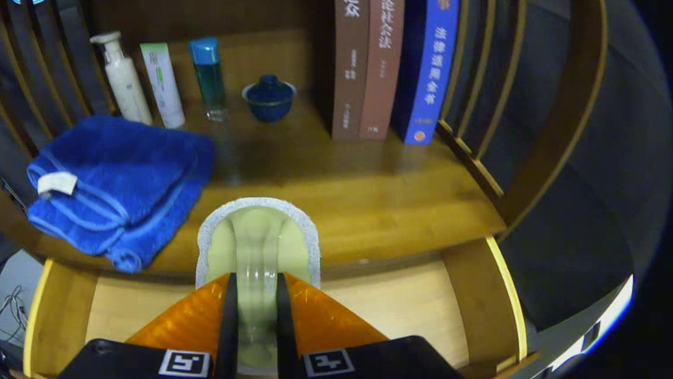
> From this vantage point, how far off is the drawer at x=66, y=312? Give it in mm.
192 mm
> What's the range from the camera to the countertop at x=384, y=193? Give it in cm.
31.1 cm
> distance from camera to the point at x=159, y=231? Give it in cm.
22.2 cm
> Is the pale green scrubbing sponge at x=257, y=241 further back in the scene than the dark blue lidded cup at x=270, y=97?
no
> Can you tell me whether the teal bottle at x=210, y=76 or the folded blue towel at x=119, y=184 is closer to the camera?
the folded blue towel
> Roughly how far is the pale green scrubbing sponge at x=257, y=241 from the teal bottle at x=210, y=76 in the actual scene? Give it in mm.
300 mm
